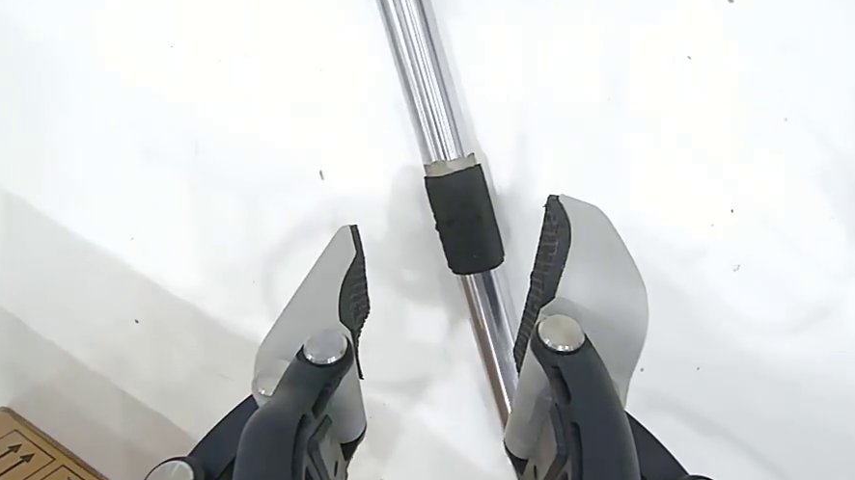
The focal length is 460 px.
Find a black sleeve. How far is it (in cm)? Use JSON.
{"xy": [462, 218], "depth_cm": 14.0}
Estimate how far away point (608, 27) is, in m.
0.133
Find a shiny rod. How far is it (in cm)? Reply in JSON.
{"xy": [406, 14], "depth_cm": 13.2}
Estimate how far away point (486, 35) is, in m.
0.142
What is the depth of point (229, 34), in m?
0.165
